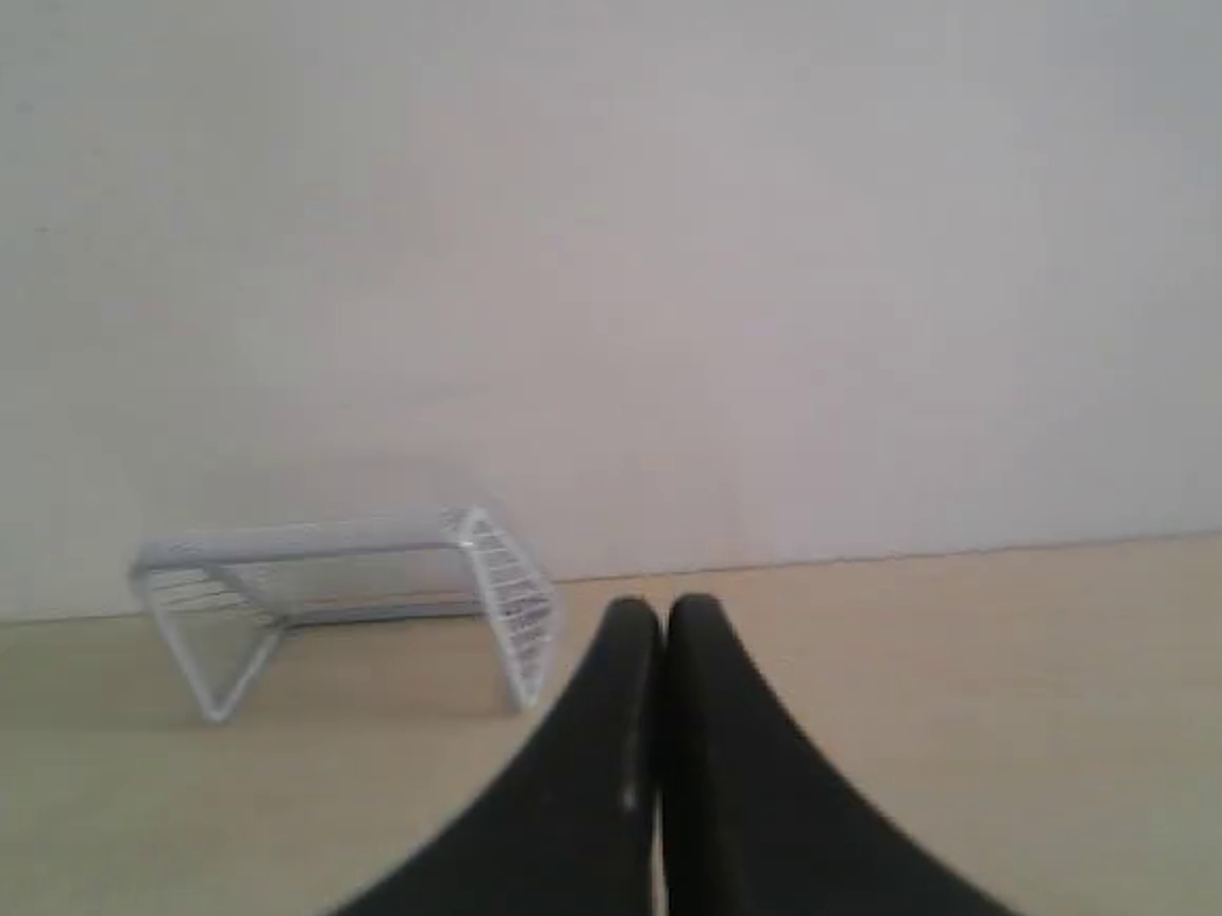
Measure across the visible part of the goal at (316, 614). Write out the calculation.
Real size ≈ 23.2 cm
Edges: (154, 621), (553, 604)
Size in pixels = √((553 − 154)² + (621 − 604)²) = 399 px
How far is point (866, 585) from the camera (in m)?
0.65
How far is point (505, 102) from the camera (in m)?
0.53
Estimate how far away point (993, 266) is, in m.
0.56
